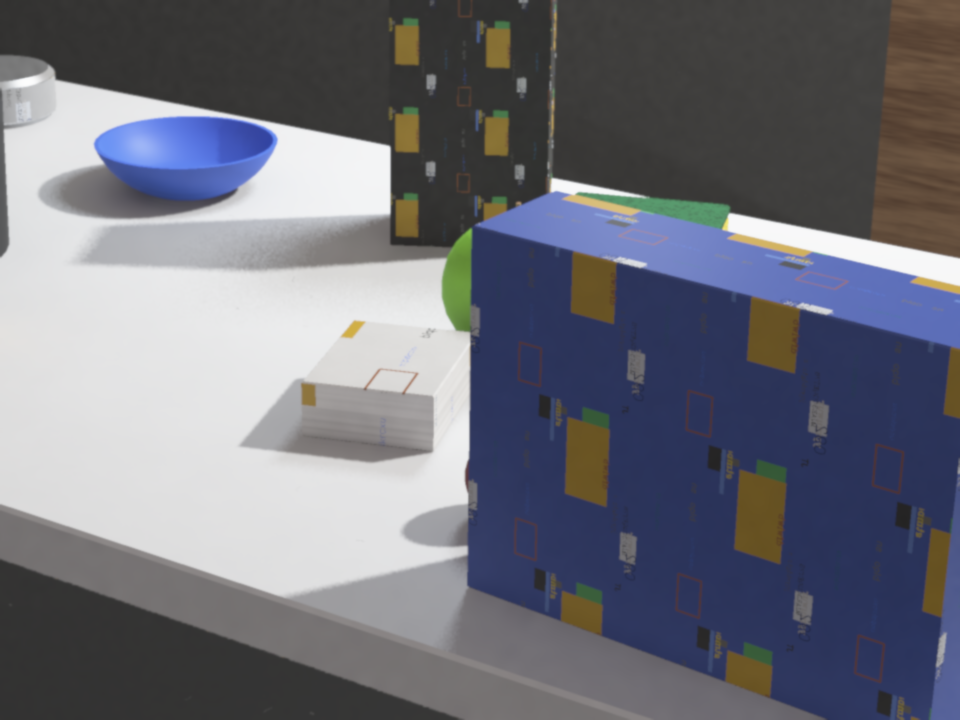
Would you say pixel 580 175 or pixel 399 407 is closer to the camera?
pixel 399 407

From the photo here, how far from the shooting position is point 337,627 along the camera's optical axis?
0.89 metres

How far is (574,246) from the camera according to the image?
0.83 metres

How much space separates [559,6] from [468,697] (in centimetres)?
411.4

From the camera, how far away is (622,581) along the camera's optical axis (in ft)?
2.82

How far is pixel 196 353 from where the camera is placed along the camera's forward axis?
1152 millimetres

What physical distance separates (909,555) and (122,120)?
3.051 ft

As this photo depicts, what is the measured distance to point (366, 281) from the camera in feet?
4.13

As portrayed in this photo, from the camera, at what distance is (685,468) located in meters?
0.82

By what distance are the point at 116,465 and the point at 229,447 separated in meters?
0.06

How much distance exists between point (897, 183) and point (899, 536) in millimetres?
2311

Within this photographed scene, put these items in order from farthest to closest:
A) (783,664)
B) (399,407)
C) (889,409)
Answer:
(399,407), (783,664), (889,409)

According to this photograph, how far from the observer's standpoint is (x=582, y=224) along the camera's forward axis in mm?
853

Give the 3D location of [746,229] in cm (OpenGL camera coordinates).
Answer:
(17.1, 8.4, -135.5)

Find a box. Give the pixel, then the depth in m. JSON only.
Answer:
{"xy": [388, 386], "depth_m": 1.038}

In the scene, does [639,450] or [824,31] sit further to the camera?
[824,31]

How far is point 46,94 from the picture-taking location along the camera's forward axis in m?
1.55

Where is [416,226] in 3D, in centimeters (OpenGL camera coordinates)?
(-3.9, 8.3, -131.1)
